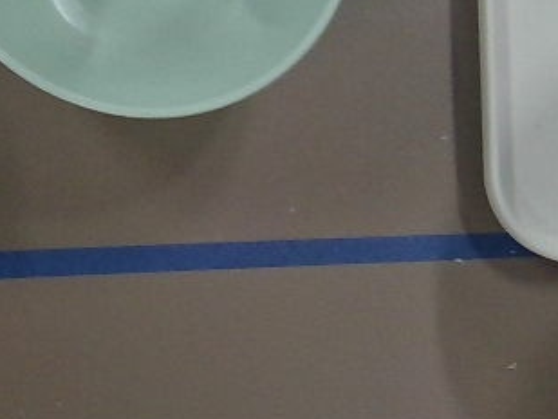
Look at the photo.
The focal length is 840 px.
Say whether the surface at column 546, row 270 is located less than 10 cm from the camera that shot this.
Nope.
Tell me the distance from the viewpoint to the surface at column 474, row 47.
34 cm.
Can you tell how far the surface at column 255, row 217 is from the camera?
32 cm.
Could you tell me how far apart the surface at column 546, row 270 and the surface at column 271, row 116 really are?
12 cm.
How far off is the surface at column 271, row 116 from whoever took this picture?
32 cm.
What is the depth value of the surface at column 544, row 179?
33 cm.
How far is the surface at column 515, row 367 from me, looking through this camera?
33 cm.
is the surface at column 472, row 264 closer than 10 cm to the camera
Nope.
